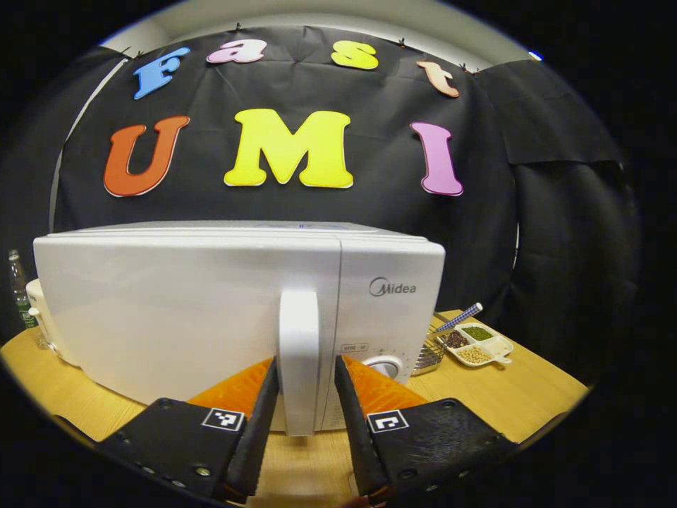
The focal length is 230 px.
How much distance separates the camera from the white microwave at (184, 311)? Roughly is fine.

The distance between the lens and the white microwave at (184, 311) is 0.11m.

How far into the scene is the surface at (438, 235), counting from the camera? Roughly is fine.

From where the picture was taken, the surface at (438, 235) is about 0.61m away.

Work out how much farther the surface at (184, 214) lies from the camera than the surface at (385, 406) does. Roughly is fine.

The front-to-back separation from the surface at (385, 406) back to the surface at (184, 214) is 0.40m.

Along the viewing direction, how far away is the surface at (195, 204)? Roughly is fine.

The camera depth at the surface at (195, 204) is 0.48m.

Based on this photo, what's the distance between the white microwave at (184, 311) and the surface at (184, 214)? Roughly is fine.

The estimated distance from the surface at (184, 214) to the white microwave at (184, 311) is 0.49m.

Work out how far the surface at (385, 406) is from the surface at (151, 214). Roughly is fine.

The surface at (385, 406) and the surface at (151, 214) sit about 0.67m from each other.

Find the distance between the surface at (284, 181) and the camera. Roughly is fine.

The surface at (284, 181) lies at roughly 0.52m from the camera.

